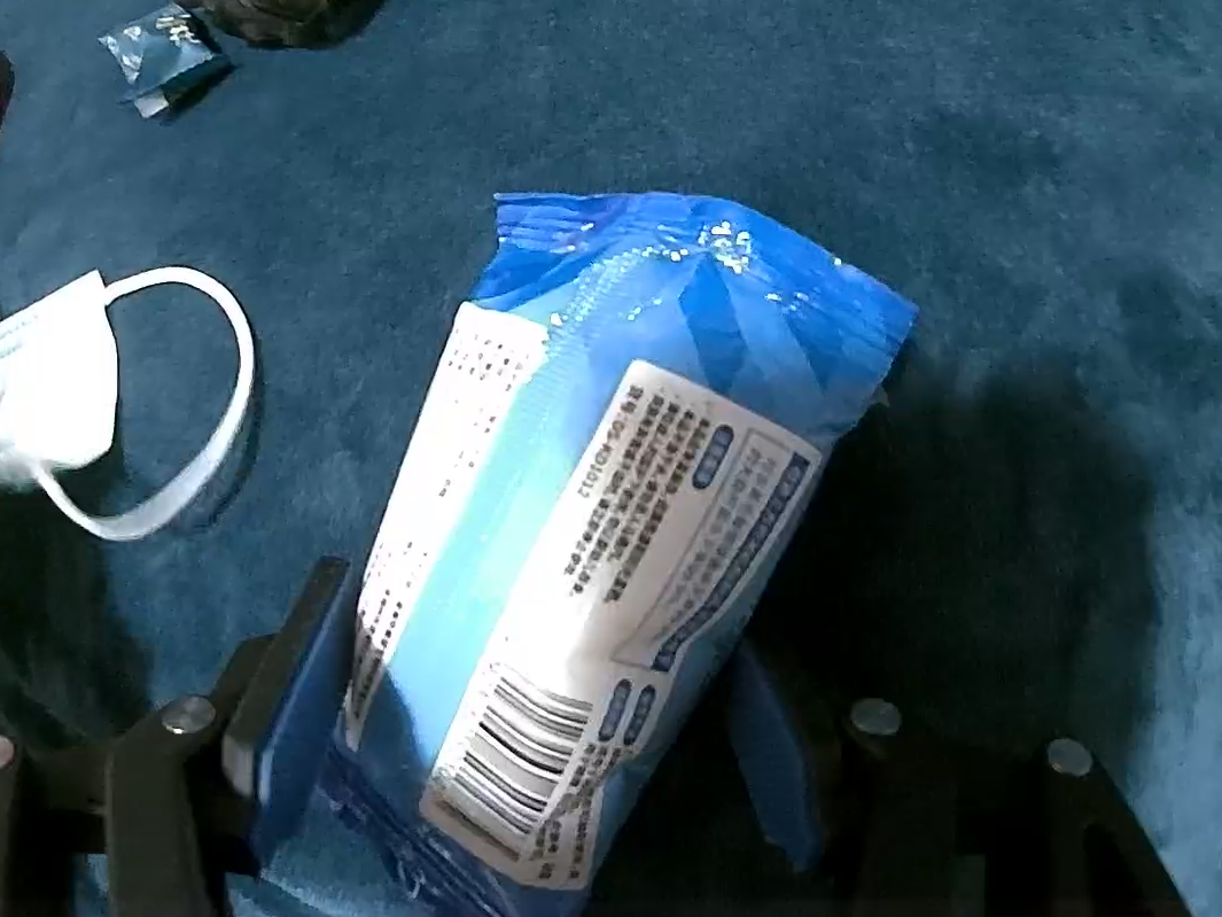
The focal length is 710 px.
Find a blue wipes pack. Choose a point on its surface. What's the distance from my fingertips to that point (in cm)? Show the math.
Where the fingertips would meet: pixel (524, 603), depth ≈ 12.9 cm
Blue wipes pack: pixel (653, 375), depth ≈ 8.3 cm
Ahead = object depth − fingertip depth = 8.3 − 12.9 = -4.6 cm
Right of the fingertips ≈ 1.5 cm
Down from the fingertips ≈ -4.0 cm
Total distance = √(ahead² + right² + down²) = √((-4.6)² + 1.5² + (-4.0)²) = 6.3 cm
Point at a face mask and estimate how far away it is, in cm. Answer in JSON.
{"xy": [15, 406], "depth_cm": 17.0}
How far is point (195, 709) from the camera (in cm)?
7.4
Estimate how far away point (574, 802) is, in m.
0.084
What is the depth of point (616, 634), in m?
0.082
